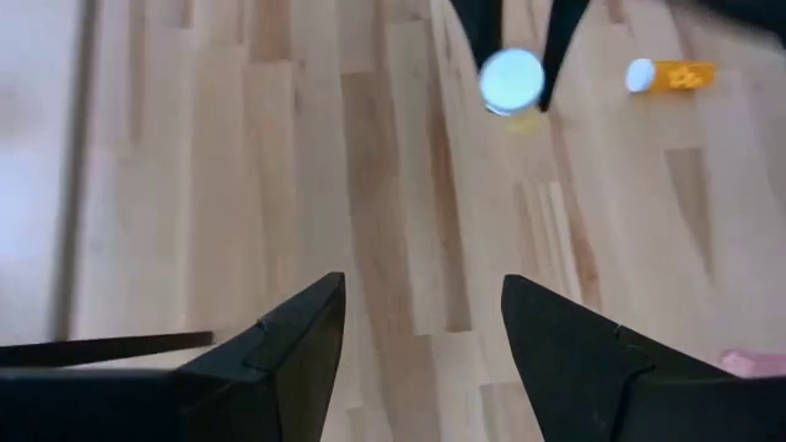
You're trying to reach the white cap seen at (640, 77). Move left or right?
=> right
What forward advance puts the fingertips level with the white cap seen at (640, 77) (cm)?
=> 26.6
